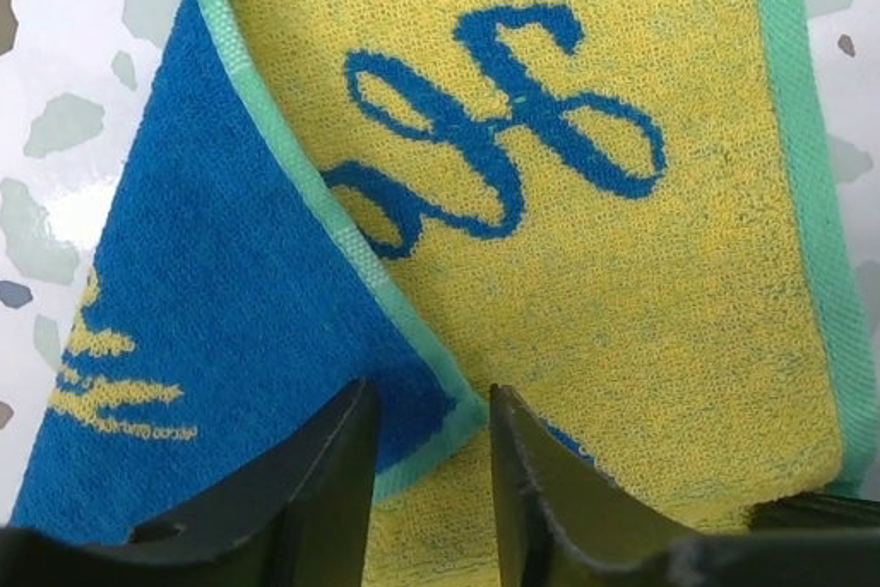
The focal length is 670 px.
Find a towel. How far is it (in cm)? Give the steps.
Pixel: (481, 127)
Opposite edges: (89, 280), (851, 280)
Apparent span = 851 − 89 = 762 px
Real span ≈ 16.9 cm
Distance from the camera = focal length × real span / apparent span = 670 × 16.9 / 762 = 14.9 cm
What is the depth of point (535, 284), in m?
0.153
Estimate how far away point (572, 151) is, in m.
0.150
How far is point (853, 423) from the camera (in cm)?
15.9
